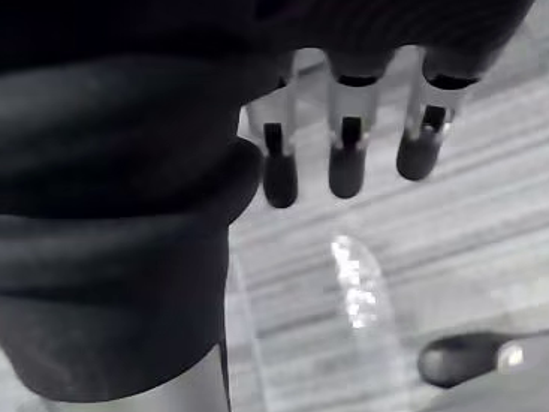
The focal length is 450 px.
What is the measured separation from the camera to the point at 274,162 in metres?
0.18

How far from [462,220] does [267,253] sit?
27.1 cm

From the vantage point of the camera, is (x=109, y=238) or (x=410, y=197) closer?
(x=109, y=238)

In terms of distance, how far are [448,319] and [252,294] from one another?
0.27 metres

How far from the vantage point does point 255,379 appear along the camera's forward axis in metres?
0.62

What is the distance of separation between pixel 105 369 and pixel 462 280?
525 mm

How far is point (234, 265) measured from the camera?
66.5cm

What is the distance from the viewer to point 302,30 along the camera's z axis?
0.07 metres

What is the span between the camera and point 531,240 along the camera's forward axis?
0.50m

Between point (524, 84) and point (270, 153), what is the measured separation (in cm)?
48.9

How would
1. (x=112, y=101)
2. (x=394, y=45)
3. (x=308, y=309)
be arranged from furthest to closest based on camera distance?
(x=308, y=309) → (x=394, y=45) → (x=112, y=101)

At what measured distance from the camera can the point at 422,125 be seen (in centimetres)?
15.7

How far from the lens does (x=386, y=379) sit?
541 mm

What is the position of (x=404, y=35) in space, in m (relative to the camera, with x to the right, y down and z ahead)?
(0.024, -0.031, 0.083)

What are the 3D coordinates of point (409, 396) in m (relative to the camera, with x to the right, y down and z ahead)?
(0.164, 0.231, 0.526)

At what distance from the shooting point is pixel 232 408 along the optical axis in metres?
0.63

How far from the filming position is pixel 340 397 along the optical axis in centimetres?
56.4

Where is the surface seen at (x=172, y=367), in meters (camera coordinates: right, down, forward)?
(-0.015, 0.024, 0.070)

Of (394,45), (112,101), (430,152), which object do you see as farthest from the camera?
(430,152)

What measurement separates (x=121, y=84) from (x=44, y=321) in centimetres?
3.4

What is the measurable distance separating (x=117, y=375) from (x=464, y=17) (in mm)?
81

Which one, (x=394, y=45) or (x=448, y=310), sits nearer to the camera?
(x=394, y=45)
